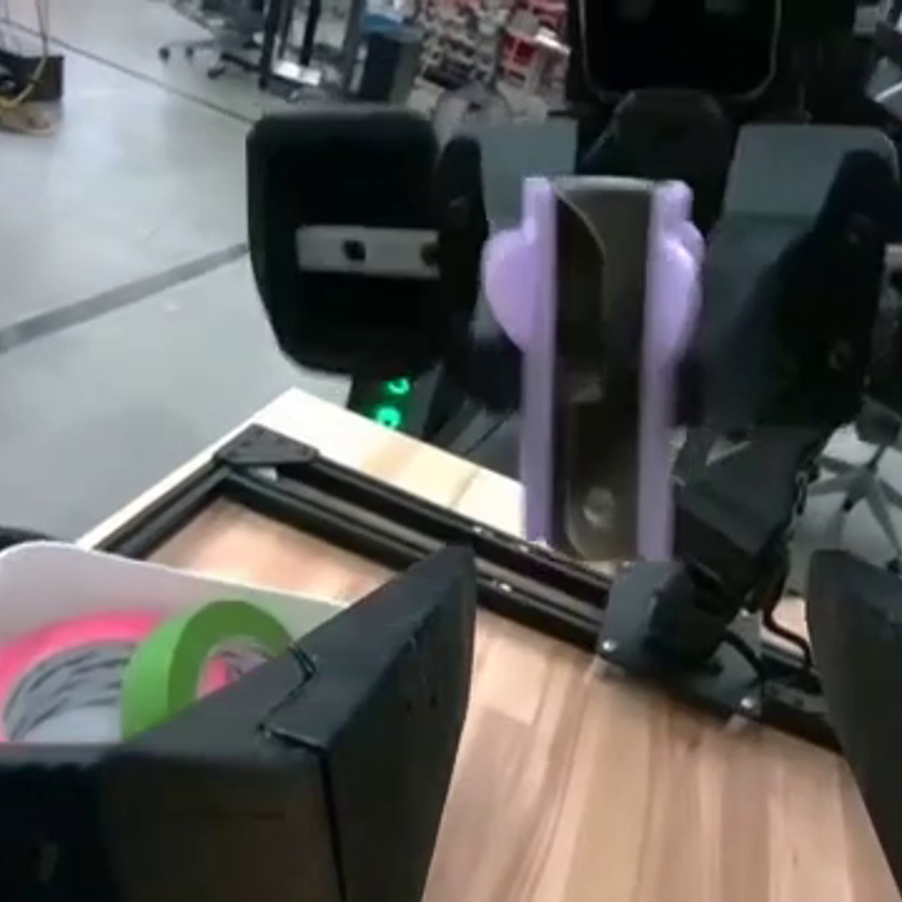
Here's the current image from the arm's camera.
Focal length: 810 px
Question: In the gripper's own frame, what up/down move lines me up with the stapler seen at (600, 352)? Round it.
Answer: 3 cm up

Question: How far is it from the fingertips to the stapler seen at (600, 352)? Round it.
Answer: 3 cm

